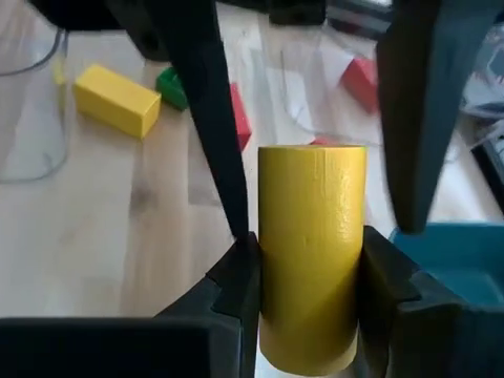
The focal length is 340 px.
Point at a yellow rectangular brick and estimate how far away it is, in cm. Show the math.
Location: (112, 99)
Endpoints: (105, 123), (126, 78)
Span in pixels = √((126 - 105)² + (123 - 78)²) = 50 px
Physical span ≈ 4.2 cm
Distance = focal length × physical span / span in pixels = 340 × 4.2 / 50 = 28.6 cm
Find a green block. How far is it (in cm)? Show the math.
Location: (169, 87)
Endpoints: (162, 72), (177, 108)
Span in pixels = √((177 - 162)² + (108 - 72)²) = 39 px
Physical span ≈ 3.4 cm
Distance = focal length × physical span / span in pixels = 340 × 3.4 / 39 = 29.6 cm
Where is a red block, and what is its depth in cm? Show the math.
Location: (360, 75)
Endpoints: (359, 58), (359, 102)
Span in pixels = 102 - 58 = 44 px
Physical span ≈ 5.0 cm
Distance = focal length × physical span / span in pixels = 340 × 5.0 / 44 = 38.6 cm
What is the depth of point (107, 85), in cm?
27.1
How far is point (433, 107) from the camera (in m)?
0.090
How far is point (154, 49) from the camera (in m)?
0.120
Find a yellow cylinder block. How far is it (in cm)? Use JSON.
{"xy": [311, 174], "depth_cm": 8.3}
